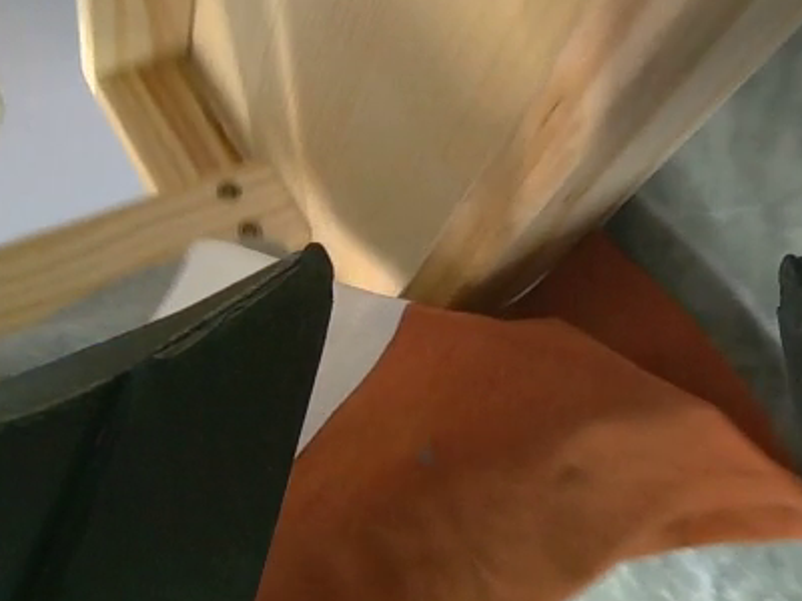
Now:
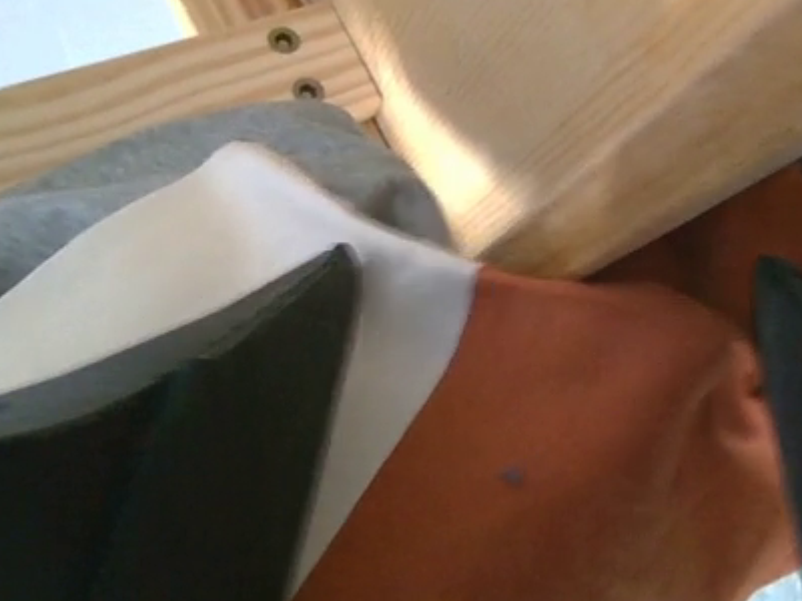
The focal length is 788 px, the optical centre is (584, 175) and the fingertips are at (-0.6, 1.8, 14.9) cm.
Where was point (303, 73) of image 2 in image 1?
[245, 216]
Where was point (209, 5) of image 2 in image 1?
[170, 171]
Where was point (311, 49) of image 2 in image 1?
[252, 196]
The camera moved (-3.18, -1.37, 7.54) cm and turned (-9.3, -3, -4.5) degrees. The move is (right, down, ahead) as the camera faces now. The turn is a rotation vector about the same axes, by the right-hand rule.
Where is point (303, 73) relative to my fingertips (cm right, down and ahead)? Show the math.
Match in image 1: (245, 216)
Lens distortion: small, but the shift is too small to rely on once the turn is undone
Depth ≈ 28.5 cm
Right of the camera = (x − centre x) × depth / focal length = (303 − 584) × 28.5 / 788 = -10.2 cm
Down from the camera = (y − centre y) × depth / focal length = (73 − 175) × 28.5 / 788 = -3.7 cm
From the fingertips = (right, down, depth) − fingertips = (-10.2, -3.7, 28.5) − (-0.6, 1.8, 14.9) = (-9.6, -5.5, 13.6) cm
Would closing now pinch that exact spot? no
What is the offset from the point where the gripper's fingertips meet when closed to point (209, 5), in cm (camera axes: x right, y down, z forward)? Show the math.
Match in image 1: (170, 171)
Lens distortion: small, but the shift is too small to rely on once the turn is undone
Depth ≈ 30.2 cm
Right of the camera ≈ -14.5 cm
Down from the camera ≈ -6.6 cm
From the fingertips = (right, down, depth) − fingertips = (-14.5, -6.6, 30.2) − (-0.6, 1.8, 14.9) = (-13.9, -8.4, 15.3) cm
Would closing now pinch that exact spot? no
